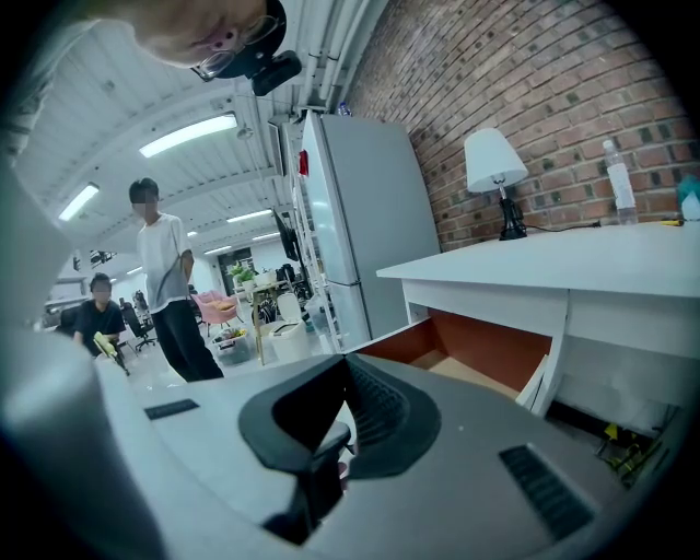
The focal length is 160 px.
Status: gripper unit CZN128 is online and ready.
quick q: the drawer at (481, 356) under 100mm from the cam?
no

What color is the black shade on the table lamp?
The lampshade is white, not black.

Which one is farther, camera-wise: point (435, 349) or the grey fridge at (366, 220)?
the grey fridge at (366, 220)

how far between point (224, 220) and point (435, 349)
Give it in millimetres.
around 4852mm

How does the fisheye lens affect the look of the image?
It bends straight lines and darkens the corners.

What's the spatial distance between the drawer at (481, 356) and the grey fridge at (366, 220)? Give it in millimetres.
around 598mm

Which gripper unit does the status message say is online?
The gripper unit that is online is CZN128.

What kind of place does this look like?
An indoor office or workshop space.

